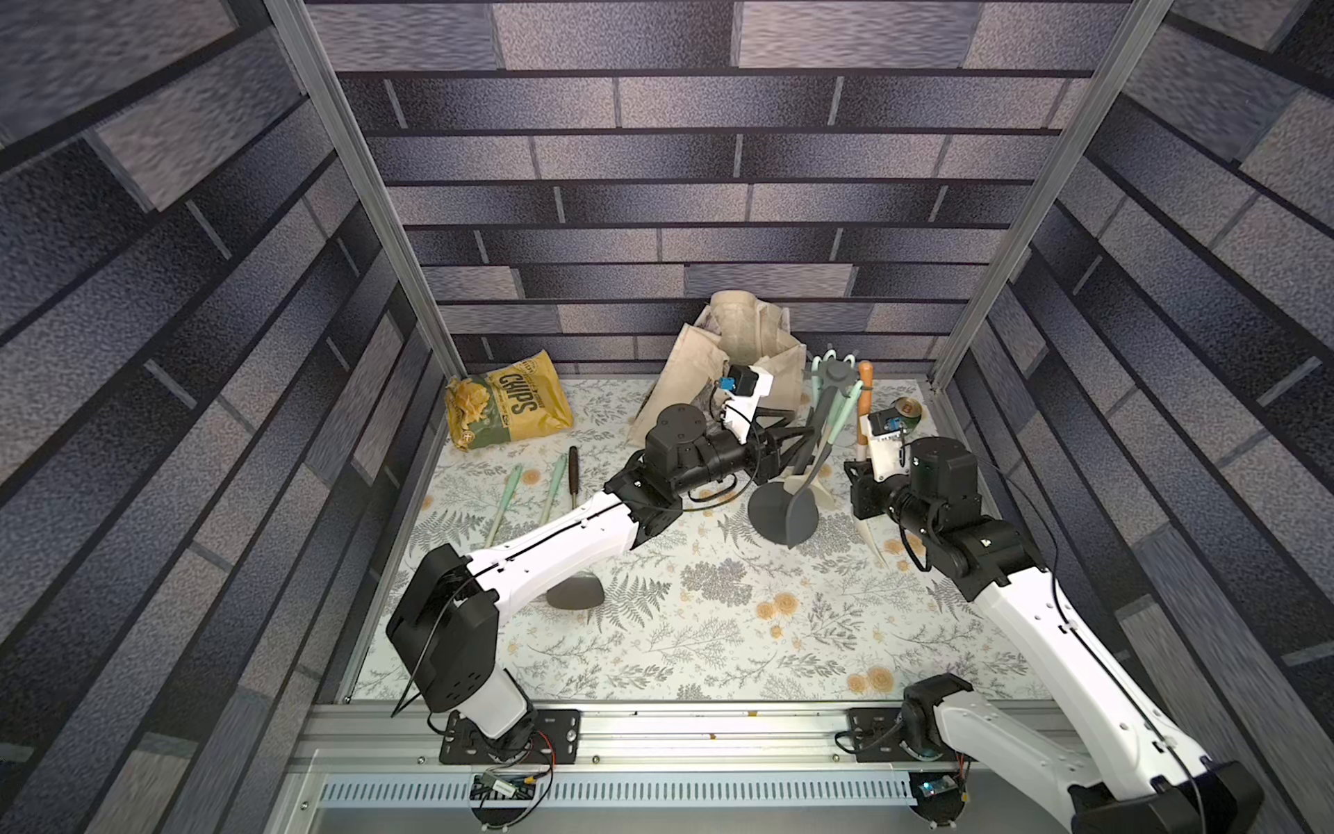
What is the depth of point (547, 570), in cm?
49.3
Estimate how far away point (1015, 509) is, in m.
1.00
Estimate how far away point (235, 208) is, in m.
0.63
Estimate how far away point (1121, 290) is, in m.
0.76
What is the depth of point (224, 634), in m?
0.62
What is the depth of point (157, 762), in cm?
54.3
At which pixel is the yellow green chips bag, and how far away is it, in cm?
(527, 397), 109.7 cm
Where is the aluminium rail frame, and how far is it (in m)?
(712, 764), 0.751 m
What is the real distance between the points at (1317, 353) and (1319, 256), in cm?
10.0
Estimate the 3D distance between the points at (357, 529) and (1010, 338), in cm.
129.5
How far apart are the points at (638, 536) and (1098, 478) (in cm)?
75.1
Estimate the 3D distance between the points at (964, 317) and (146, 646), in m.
1.41
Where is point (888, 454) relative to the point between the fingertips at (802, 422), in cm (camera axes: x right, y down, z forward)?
10.7, 4.1, -2.2
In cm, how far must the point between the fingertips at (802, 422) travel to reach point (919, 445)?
15.1
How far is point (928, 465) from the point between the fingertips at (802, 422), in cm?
17.1
